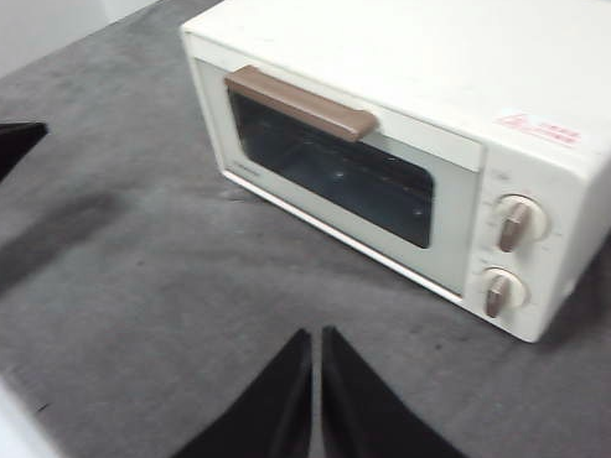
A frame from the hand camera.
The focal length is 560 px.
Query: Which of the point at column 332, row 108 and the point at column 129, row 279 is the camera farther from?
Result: The point at column 129, row 279.
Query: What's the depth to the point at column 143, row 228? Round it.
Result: 24in.
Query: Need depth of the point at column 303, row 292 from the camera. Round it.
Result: 21in.
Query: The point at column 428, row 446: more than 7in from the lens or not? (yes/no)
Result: No.
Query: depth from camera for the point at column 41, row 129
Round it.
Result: 22in.
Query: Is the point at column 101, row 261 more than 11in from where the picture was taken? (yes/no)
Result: Yes.
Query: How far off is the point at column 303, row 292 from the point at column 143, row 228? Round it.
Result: 8in.
